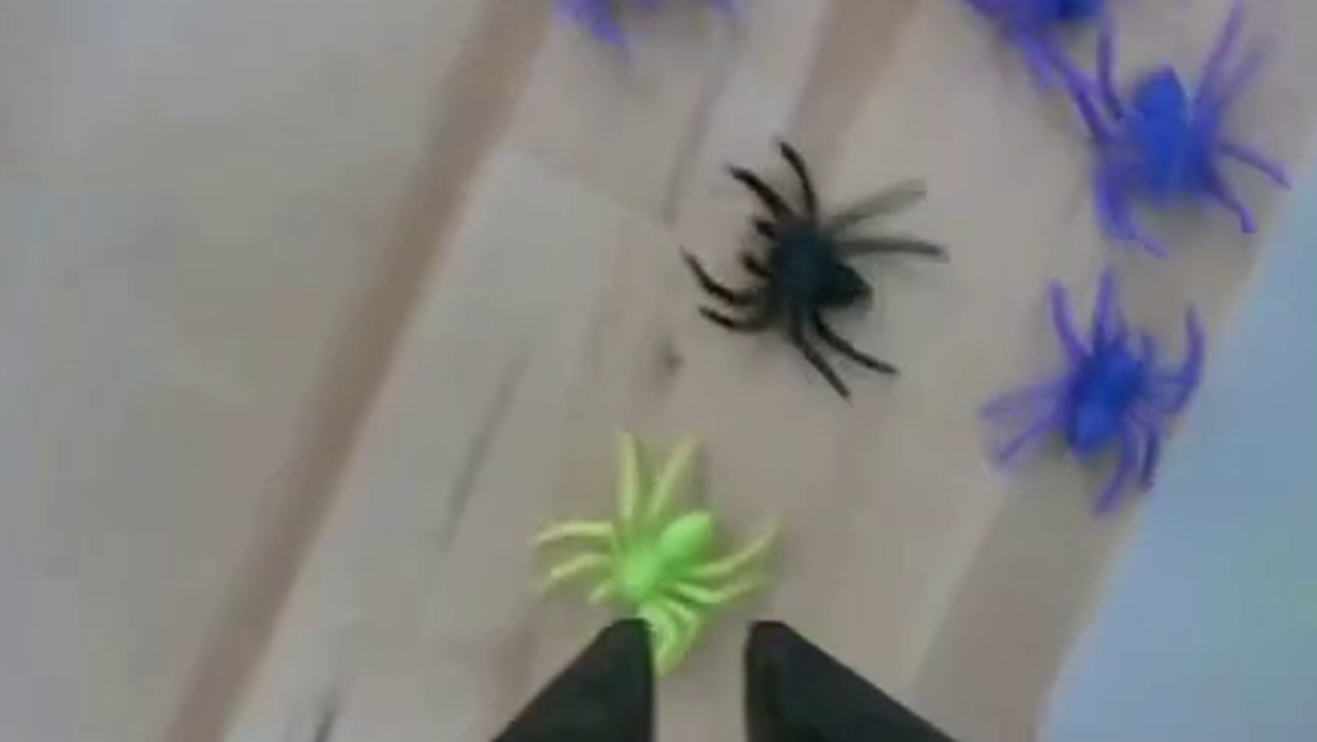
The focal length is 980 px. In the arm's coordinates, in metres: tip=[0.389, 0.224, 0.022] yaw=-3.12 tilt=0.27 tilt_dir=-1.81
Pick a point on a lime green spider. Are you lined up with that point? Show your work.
Lime green spider: pixel (667, 579)
Where the gripper would land: (676, 620)
Error right in the image: about -0.001 m
Error up in the image: about 0.005 m
Image right, in the arm's axes = (cos(yaw), sin(yaw)) = (cos(-3.12), sin(-3.12)) = (-1.000, -0.022)
Image up, in the arm's axes = (-sin(yaw), cos(yaw)) = (0.022, -1.000)
Move = error right * image right + error up * image up = -0.001 * (-1.000, -0.022) + 0.005 * (0.022, -1.000) = (0.001, -0.005) m
Goal = tip + move = (0.389, 0.224) + (0.001, -0.005) = (0.390, 0.219) m
Distance to move = sqrt(0.001^2 + (-0.005)^2) = 0.005 m
Lined up (within 0.02 m)? 0.005 < 0.02, so yes
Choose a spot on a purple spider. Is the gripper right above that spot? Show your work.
Purple spider: pixel (1106, 404)
Where the gripper would land: (676, 620)
Error right in the image: about 0.063 m
Error up in the image: about 0.030 m
Image right, in the arm's axes = (cos(yaw), sin(yaw)) = (cos(-3.12), sin(-3.12)) = (-1.000, -0.022)
Image up, in the arm's axes = (-sin(yaw), cos(yaw)) = (0.022, -1.000)
Move = error right * image right + error up * image up = 0.063 * (-1.000, -0.022) + 0.030 * (0.022, -1.000) = (-0.062, -0.031) m
Goal = tip + move = (0.389, 0.224) + (-0.062, -0.031) = (0.327, 0.193) m
Distance to move = sqrt((-0.062)^2 + (-0.031)^2) = 0.069 m
Lined up (within 0.02 m)? 0.069 >= 0.02, so no
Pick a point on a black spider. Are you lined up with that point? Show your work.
Black spider: pixel (809, 286)
Where the gripper would land: (676, 620)
Error right in the image: about 0.018 m
Error up in the image: about 0.046 m
Image right, in the arm's axes = (cos(yaw), sin(yaw)) = (cos(-3.12), sin(-3.12)) = (-1.000, -0.022)
Image up, in the arm's axes = (-sin(yaw), cos(yaw)) = (0.022, -1.000)
Move = error right * image right + error up * image up = 0.018 * (-1.000, -0.022) + 0.046 * (0.022, -1.000) = (-0.017, -0.046) m
Goal = tip + move = (0.389, 0.224) + (-0.017, -0.046) = (0.372, 0.178) m
Distance to move = sqrt((-0.017)^2 + (-0.046)^2) = 0.049 m
Lined up (within 0.02 m)? 0.049 >= 0.02, so no
